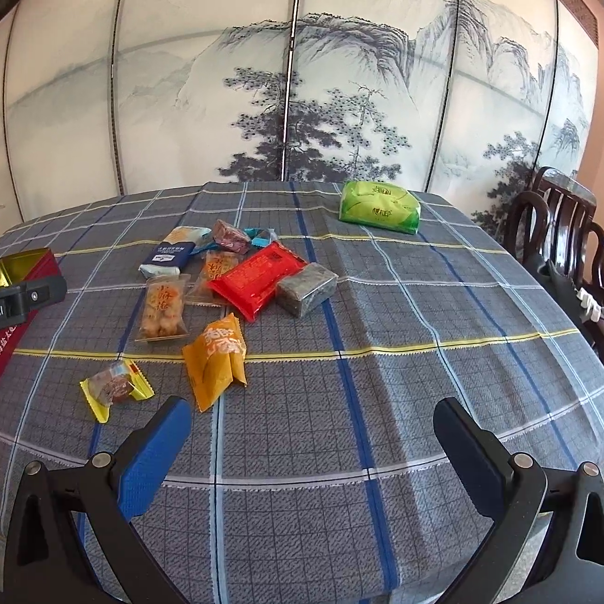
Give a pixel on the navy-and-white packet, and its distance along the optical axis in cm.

(173, 251), 33.5cm

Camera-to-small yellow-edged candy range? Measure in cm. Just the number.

18.2

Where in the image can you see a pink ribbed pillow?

no pink ribbed pillow in view

